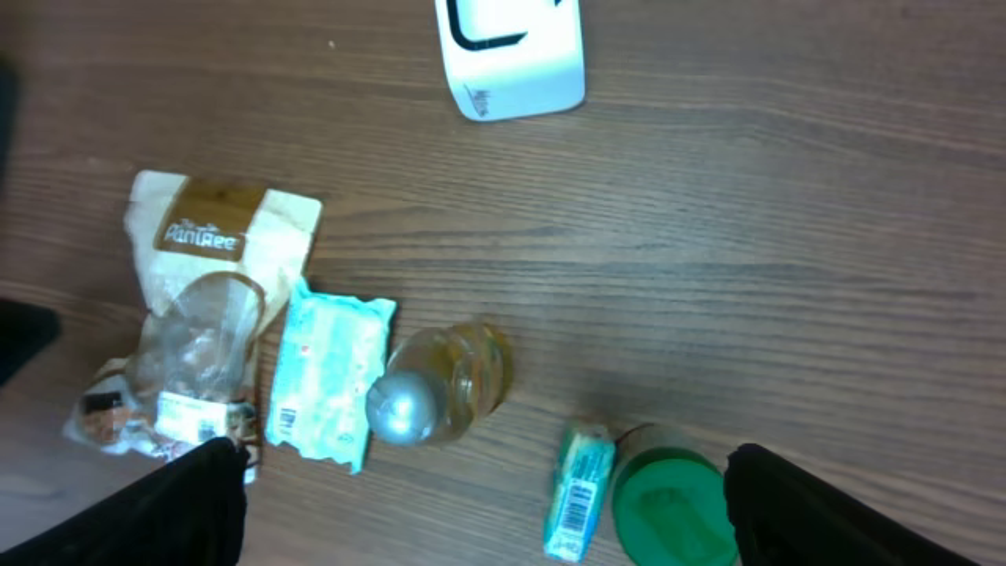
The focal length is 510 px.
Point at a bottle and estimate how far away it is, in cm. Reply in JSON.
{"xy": [437, 392], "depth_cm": 22.0}
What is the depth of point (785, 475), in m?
0.08
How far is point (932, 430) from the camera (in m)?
0.32
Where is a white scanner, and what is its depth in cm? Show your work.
Position in the image: (511, 40)
Endpoints: (445, 62), (582, 50)
Apparent size = sqrt((582 - 445)^2 + (62 - 50)^2) = 138 px
Actual size: about 8.6 cm
Distance from the camera = focal length * actual size / apparent size = 510 * 8.6 / 138 = 31.8 cm
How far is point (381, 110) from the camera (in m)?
0.40
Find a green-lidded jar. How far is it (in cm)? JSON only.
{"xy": [668, 503], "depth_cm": 26.5}
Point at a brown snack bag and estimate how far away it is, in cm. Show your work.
Position in the image: (222, 235)
Endpoints: (157, 455), (228, 182)
Apparent size = sqrt((228 - 157)^2 + (455 - 182)^2) = 282 px
Actual size: about 21.3 cm
Distance from the camera = focal length * actual size / apparent size = 510 * 21.3 / 282 = 38.5 cm
